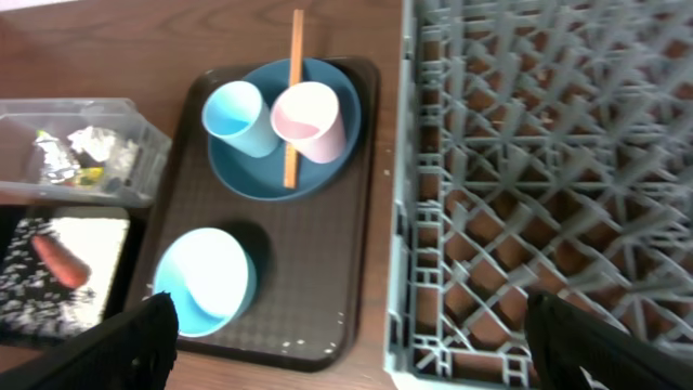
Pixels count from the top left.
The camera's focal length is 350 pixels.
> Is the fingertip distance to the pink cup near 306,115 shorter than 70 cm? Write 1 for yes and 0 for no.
1
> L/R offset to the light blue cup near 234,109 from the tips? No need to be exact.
left: 14 cm
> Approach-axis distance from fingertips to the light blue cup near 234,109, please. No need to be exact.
38 cm
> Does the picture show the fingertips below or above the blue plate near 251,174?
below
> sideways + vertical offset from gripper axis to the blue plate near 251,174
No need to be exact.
left: 13 cm / down: 10 cm
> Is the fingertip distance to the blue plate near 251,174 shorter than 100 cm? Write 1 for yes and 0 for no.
1
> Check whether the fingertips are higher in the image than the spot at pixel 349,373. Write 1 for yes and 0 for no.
1
